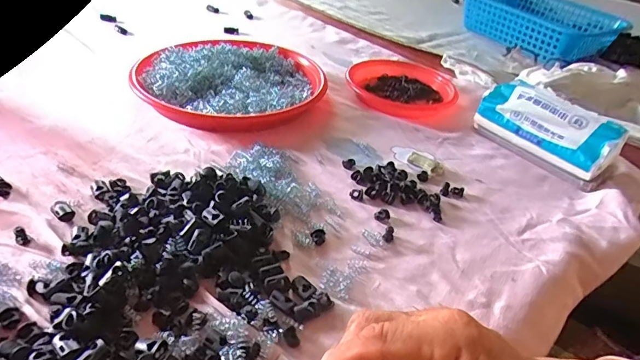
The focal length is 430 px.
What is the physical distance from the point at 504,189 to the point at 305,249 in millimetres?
259

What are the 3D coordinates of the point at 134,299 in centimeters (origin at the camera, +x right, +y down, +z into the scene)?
(-13.4, 8.6, 30.9)

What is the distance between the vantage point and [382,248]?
38.6 cm

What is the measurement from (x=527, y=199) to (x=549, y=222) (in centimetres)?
4.4

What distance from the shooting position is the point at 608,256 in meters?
0.42

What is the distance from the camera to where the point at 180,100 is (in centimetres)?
52.6

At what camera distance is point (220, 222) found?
0.36 metres

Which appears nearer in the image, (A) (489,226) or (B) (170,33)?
(A) (489,226)

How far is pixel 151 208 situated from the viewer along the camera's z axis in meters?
0.36

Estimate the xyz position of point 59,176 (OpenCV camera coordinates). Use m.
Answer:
(-0.253, -0.003, 0.415)

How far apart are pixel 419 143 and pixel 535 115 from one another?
0.500ft

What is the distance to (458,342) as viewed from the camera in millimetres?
204

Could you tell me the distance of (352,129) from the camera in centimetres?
55.9

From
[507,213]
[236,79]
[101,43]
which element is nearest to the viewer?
[507,213]

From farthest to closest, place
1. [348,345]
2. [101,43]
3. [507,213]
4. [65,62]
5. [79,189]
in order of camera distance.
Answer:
[101,43], [65,62], [507,213], [79,189], [348,345]

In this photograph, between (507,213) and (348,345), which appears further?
(507,213)

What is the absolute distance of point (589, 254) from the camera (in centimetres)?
41.8

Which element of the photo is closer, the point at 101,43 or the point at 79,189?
the point at 79,189

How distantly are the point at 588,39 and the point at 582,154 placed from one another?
58.1 cm

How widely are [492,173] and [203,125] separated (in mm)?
354

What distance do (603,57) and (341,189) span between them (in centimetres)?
96.9

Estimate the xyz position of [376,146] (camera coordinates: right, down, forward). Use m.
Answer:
(0.070, -0.041, 0.533)

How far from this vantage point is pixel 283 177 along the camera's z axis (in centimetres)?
43.9
